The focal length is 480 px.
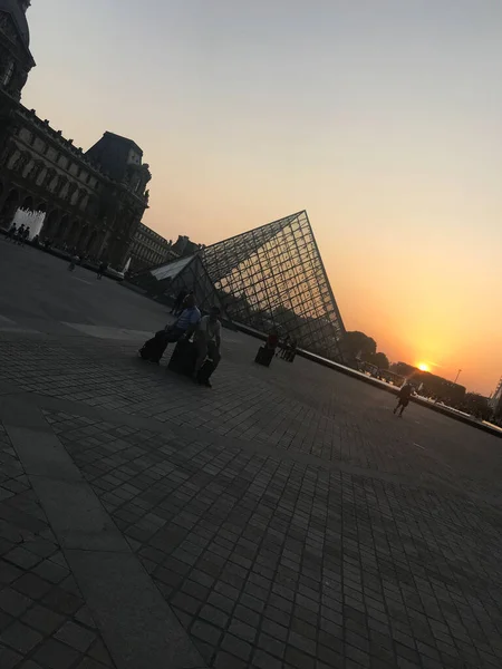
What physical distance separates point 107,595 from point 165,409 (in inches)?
167

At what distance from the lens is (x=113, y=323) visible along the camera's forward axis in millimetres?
13477

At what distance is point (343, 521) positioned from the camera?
513 cm

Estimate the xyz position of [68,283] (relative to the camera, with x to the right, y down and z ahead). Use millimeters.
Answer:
(-7500, -2087, 19719)

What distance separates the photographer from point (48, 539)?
9.29 feet

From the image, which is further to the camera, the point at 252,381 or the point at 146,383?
the point at 252,381

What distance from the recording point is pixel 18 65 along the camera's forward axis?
50312mm

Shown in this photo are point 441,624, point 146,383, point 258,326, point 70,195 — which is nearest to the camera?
point 441,624

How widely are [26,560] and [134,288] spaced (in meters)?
36.1

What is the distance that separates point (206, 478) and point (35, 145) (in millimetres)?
61114

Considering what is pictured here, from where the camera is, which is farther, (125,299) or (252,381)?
(125,299)

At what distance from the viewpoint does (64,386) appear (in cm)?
602

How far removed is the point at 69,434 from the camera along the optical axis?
180 inches

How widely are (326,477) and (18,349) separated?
4.66m

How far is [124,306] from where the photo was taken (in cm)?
2058

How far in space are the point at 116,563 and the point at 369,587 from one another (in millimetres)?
2152

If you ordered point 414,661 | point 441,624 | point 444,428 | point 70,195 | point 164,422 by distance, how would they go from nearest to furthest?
1. point 414,661
2. point 441,624
3. point 164,422
4. point 444,428
5. point 70,195

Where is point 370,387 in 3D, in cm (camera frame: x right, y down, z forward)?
(935, 413, 3741)

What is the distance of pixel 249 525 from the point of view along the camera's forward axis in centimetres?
412

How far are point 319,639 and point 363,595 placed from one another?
0.89 metres

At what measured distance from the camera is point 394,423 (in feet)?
55.4

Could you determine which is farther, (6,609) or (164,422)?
(164,422)

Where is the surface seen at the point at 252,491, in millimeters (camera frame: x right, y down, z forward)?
(17, 1606, 4914)
